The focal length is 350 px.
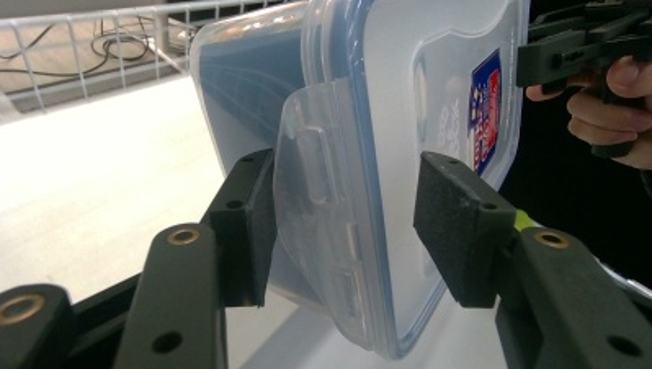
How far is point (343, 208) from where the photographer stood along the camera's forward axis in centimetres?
11.1

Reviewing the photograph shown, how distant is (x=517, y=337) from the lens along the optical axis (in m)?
0.072

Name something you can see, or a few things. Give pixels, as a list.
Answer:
- container [433, 97]

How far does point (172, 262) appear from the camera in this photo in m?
0.066

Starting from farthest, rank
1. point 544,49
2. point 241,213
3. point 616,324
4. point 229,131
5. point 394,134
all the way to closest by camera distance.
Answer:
point 544,49 → point 229,131 → point 394,134 → point 241,213 → point 616,324

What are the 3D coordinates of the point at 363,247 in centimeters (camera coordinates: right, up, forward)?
(1.2, -2.0, 11.5)

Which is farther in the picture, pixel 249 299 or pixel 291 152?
pixel 291 152

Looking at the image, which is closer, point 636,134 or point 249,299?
point 249,299

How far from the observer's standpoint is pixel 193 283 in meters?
0.061

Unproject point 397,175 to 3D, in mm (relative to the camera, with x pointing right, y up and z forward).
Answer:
(27, 3, 133)

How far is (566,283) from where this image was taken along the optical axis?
2.41 inches

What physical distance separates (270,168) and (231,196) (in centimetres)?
2.5

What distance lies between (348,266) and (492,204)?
0.185 feet

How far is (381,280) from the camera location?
0.121m

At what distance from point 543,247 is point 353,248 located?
5.8cm

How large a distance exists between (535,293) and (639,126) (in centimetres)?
24.5

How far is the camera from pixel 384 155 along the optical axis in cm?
12.2

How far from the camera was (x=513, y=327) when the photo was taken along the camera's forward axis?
0.073 m
